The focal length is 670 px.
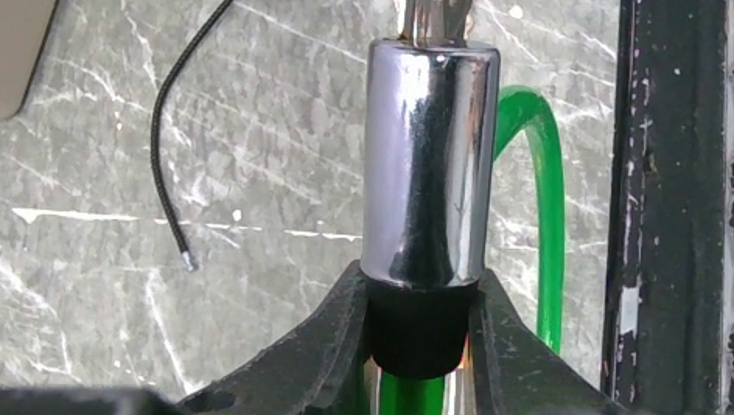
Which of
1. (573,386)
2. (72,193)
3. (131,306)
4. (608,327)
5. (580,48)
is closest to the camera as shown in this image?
(573,386)

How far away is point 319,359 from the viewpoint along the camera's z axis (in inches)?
3.61

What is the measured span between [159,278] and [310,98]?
0.164 meters

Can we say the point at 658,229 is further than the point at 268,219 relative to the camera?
No

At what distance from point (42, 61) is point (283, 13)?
0.646 feet

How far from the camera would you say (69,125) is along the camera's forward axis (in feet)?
1.771

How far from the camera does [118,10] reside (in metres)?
0.554

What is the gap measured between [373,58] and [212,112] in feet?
1.387

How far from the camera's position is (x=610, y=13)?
45.3 cm

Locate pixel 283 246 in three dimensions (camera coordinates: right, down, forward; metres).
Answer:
(-0.055, 0.027, 0.473)

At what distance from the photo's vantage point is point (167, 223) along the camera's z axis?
500 millimetres

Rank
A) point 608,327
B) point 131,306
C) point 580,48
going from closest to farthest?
point 608,327 → point 580,48 → point 131,306

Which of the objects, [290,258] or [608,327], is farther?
[290,258]

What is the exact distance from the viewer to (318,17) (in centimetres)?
50.9

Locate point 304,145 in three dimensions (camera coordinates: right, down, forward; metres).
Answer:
(-0.043, -0.044, 0.487)

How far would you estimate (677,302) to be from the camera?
39.7 centimetres

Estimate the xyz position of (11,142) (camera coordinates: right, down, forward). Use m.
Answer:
(-0.268, -0.050, 0.549)

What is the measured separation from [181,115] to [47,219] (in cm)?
12.3

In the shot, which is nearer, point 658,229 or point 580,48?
point 658,229

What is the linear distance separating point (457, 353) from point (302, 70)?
1.344 ft

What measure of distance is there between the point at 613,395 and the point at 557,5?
0.269 meters

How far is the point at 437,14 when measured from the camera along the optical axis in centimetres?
10.6

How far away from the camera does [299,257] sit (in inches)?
18.42
